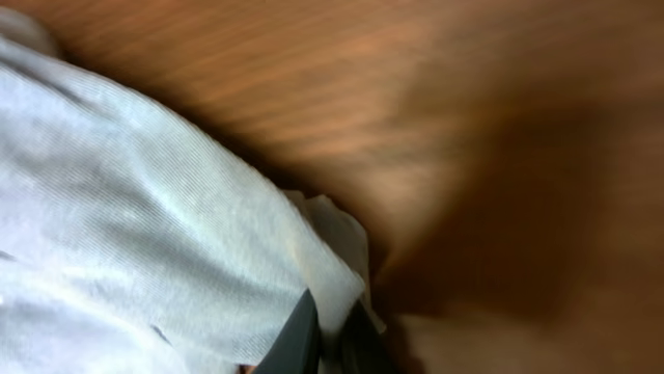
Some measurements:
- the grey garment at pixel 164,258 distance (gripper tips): 5.7cm
